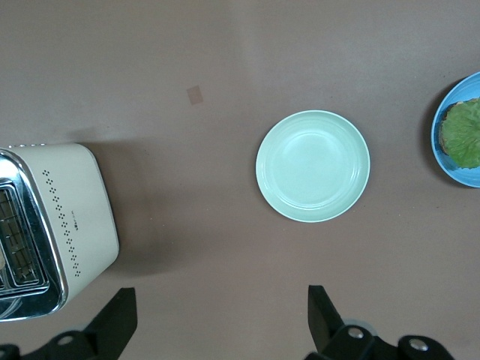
If this photo were flipped left-to-right, on which side would the toaster appear, left or right?
a) left b) right
-> b
If the toaster were dragged vertically to the bottom of the photo, would the bottom-right quarter contain it?
a) no b) yes
-> a
